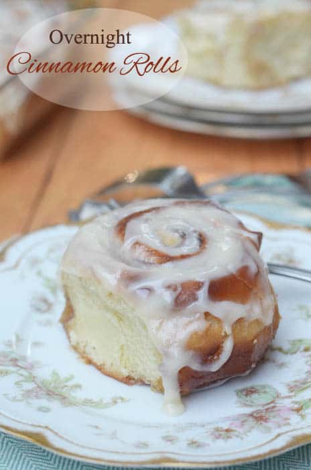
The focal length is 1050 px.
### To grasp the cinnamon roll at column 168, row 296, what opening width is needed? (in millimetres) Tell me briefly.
About 90 mm.

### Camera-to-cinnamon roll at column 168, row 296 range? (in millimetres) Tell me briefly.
Roughly 409 mm from the viewpoint.

